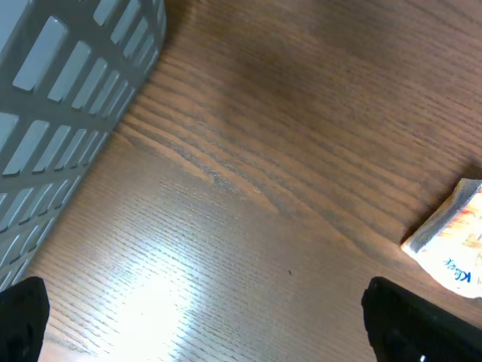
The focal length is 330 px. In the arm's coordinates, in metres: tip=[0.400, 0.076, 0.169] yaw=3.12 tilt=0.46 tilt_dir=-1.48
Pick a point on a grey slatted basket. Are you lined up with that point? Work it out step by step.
Grey slatted basket: at (13, 75)
Where the gripper would land: (214, 221)
Gap right in the image: about -0.068 m
Gap up in the image: about 0.071 m
Image right, in the arm's axes = (cos(yaw), sin(yaw)) = (cos(3.12), sin(3.12)) = (-1.000, 0.022)
Image up, in the arm's axes = (-sin(yaw), cos(yaw)) = (-0.022, -1.000)
Move = gap right * image right + gap up * image up = -0.068 * (-1.000, 0.022) + 0.071 * (-0.022, -1.000) = (0.066, -0.072) m
Target = tip + move = (0.400, 0.076) + (0.066, -0.072) = (0.466, 0.004) m
Length of the move = sqrt(0.066^2 + (-0.072)^2) = 0.098 m
Lined up (within 0.02 m)? 0.098 >= 0.02, so no
